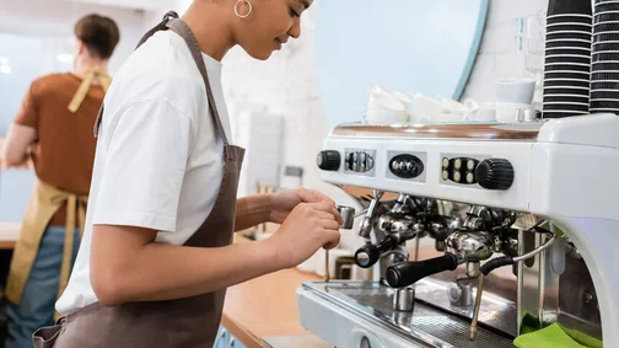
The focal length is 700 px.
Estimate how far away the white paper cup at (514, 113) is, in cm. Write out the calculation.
Edges: (495, 109), (532, 109)
Real size ≈ 5.9 cm
Size in pixels = 532 - 495 = 37 px
Depth = focal length · real size / size in pixels = 700 · 5.9 / 37 = 111.6 cm
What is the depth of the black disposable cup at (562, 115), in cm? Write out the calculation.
Edges: (541, 112), (589, 113)
Real size ≈ 7.0 cm
Size in pixels = √((589 - 541)² + (113 - 112)²) = 48 px
Depth = focal length · real size / size in pixels = 700 · 7.0 / 48 = 102.1 cm
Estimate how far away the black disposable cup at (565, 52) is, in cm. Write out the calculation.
Edges: (544, 51), (591, 52)
Real size ≈ 6.9 cm
Size in pixels = √((591 - 544)² + (52 - 51)²) = 47 px
Depth = focal length · real size / size in pixels = 700 · 6.9 / 47 = 102.8 cm
